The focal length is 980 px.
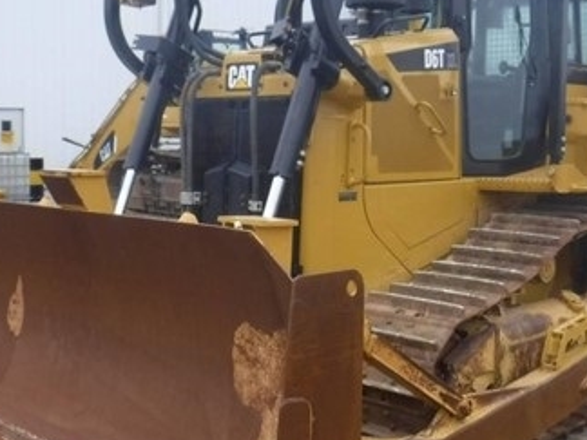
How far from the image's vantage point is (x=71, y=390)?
13.9 ft

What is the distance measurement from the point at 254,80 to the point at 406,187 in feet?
3.07

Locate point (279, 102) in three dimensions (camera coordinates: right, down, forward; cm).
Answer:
(-7, -57, 480)

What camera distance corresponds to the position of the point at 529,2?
552cm

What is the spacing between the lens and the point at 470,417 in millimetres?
4114

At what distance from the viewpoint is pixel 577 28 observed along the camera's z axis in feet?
19.6

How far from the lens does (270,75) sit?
4.83 metres

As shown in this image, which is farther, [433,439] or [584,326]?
[584,326]

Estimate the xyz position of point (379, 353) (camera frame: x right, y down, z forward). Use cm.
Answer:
(33, 51, 372)

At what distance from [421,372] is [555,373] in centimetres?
116

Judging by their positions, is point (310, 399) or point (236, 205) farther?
point (236, 205)

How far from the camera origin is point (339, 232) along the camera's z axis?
184 inches

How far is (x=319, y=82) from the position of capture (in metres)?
4.35

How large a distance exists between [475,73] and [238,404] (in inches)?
107

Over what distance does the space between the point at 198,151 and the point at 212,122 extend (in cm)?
17

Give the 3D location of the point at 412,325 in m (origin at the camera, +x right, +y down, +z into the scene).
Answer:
(0.52, 0.46, 4.30)

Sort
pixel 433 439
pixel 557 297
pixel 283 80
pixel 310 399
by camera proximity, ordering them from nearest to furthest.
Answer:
pixel 310 399 < pixel 433 439 < pixel 283 80 < pixel 557 297

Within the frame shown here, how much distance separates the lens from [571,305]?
541 centimetres

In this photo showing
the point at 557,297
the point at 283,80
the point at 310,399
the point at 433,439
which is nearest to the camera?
the point at 310,399

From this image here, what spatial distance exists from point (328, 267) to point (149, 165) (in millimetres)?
1496

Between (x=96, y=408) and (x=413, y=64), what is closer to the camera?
(x=96, y=408)

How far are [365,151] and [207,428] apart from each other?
1696 millimetres

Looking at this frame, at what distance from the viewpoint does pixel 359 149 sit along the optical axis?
4.70 metres
